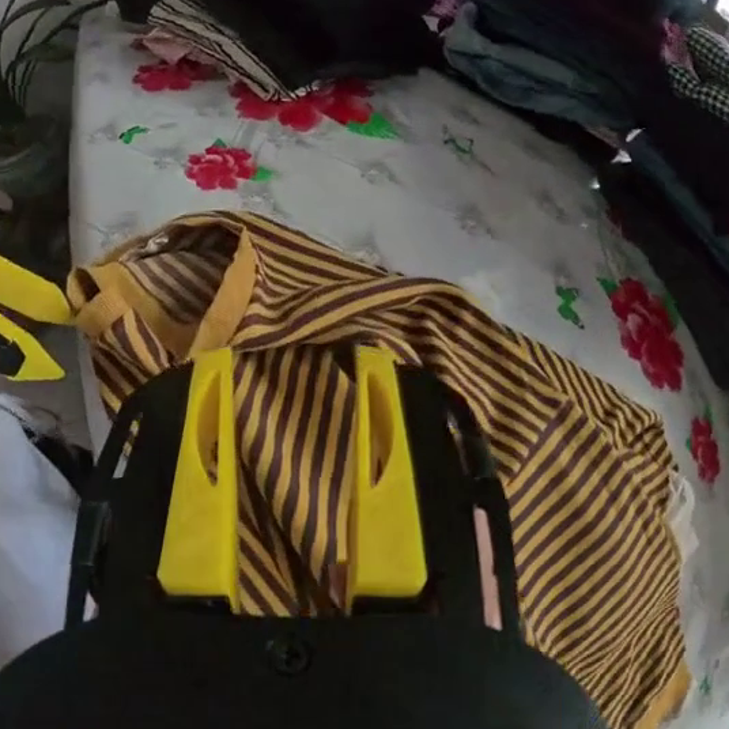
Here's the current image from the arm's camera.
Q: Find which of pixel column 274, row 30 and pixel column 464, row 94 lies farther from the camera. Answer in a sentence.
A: I think pixel column 464, row 94.
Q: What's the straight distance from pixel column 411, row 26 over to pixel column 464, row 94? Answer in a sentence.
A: It's about 16.3 cm.
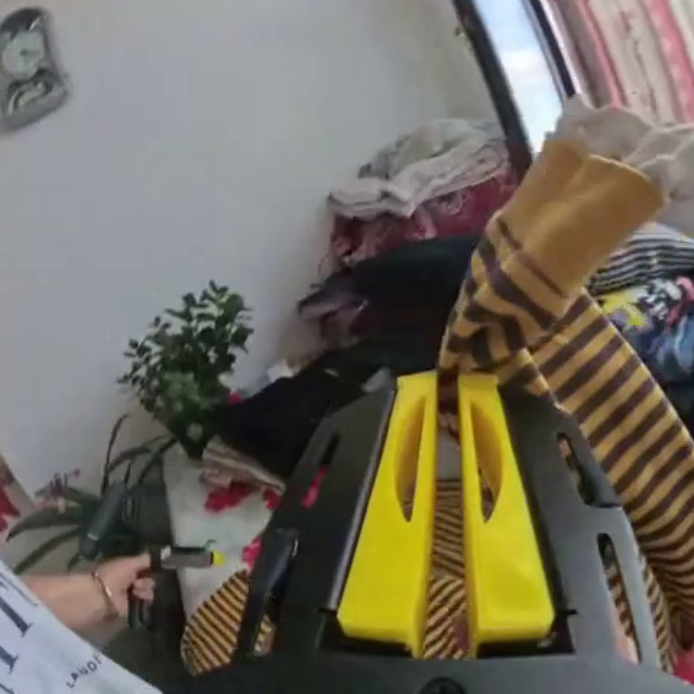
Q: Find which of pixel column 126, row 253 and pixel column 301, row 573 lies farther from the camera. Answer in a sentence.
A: I think pixel column 126, row 253.
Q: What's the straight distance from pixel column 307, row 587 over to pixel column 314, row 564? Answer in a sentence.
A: It's about 0.5 cm.
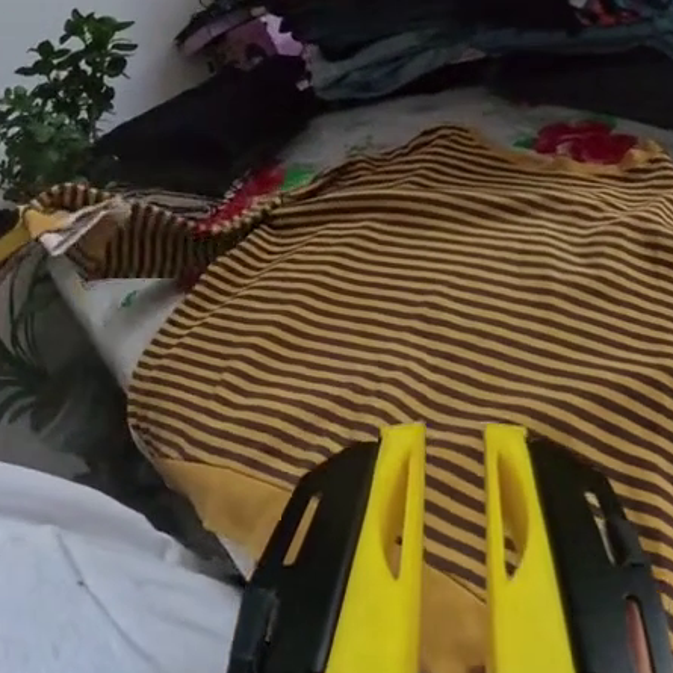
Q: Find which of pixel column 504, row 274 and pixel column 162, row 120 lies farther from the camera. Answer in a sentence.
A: I think pixel column 162, row 120.
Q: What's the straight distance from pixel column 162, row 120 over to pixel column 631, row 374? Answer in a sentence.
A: It's about 91.8 cm.
